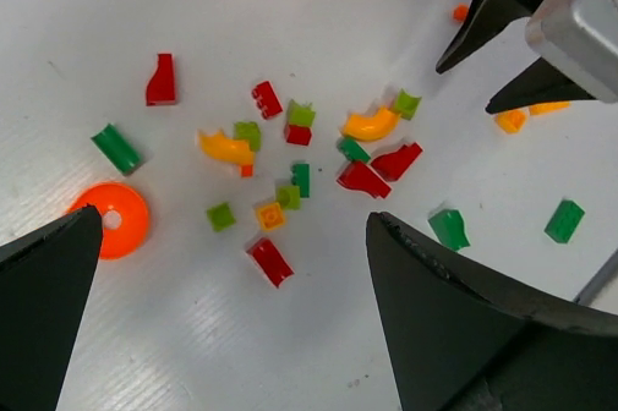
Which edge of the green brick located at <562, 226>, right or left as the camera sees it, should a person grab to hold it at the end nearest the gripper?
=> left
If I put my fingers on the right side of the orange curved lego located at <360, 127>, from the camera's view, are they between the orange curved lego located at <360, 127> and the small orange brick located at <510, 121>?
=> yes
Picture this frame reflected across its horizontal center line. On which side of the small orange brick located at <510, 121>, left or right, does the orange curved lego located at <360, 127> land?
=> left
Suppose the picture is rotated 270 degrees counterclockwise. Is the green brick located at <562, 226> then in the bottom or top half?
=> bottom
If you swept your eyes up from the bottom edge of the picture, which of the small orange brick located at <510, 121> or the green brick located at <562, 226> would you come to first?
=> the green brick
